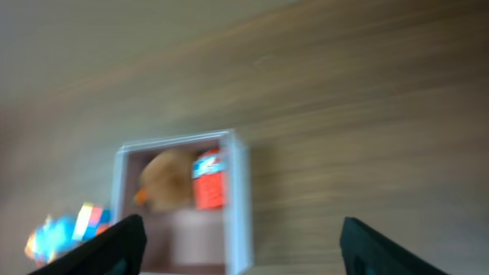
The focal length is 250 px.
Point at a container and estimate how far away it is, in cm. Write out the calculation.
Position in the image: (199, 244)
Opposite edges: (111, 207), (250, 201)
Span in the image = √((250 − 111)² + (207 − 201)²) = 139 px
Actual span ≈ 22.2 cm
Depth = focal length × actual span / span in the image = 250 × 22.2 / 139 = 39.9 cm
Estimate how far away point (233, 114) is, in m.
0.48
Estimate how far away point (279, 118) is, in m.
0.45
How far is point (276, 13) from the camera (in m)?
0.52
